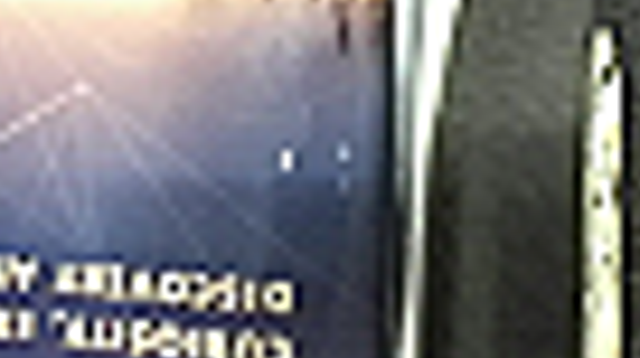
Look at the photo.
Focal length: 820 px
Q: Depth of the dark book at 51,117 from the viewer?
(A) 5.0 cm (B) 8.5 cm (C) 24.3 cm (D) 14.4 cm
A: D
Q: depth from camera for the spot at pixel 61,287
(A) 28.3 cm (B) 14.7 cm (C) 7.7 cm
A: B
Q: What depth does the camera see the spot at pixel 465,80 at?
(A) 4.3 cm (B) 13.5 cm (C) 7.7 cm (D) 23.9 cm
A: B
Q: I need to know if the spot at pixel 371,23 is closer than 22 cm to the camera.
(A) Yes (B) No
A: A
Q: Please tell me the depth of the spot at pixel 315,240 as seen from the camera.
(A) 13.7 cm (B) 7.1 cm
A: A
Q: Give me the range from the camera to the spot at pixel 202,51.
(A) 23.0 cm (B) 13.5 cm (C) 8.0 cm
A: B
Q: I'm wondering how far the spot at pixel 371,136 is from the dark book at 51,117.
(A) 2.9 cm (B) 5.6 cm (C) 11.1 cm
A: B
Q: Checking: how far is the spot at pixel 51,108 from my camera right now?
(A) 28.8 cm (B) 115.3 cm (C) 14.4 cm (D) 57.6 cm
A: C
